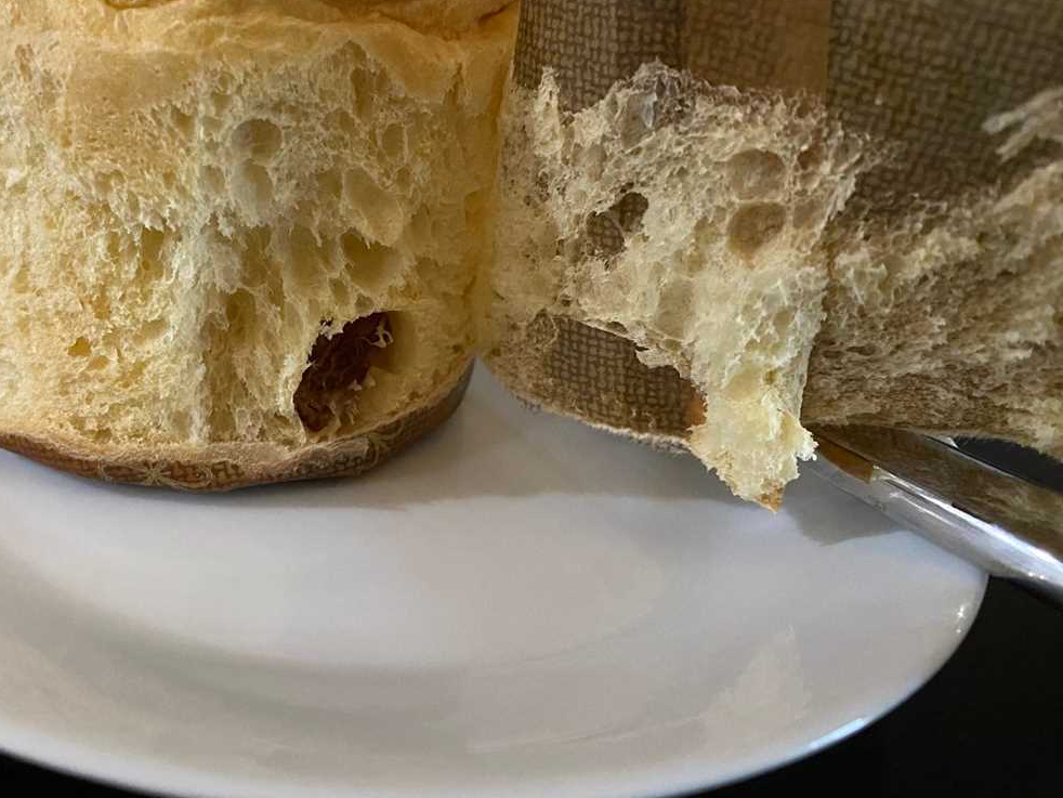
How far back from the lens is the torn piece of bread near 681,247 (cm)? Tell me briefly.
Approximately 23.3cm.
